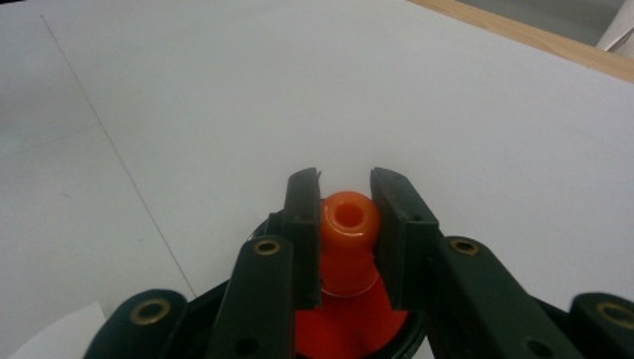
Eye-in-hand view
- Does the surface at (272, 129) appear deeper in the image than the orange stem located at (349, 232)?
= Yes.
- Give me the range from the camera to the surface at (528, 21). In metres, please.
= 1.266
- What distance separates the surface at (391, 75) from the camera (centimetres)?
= 22.8
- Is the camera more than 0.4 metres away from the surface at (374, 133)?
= No.
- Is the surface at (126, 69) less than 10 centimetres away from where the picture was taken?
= No.
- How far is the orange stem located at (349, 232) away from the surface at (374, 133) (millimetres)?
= 107
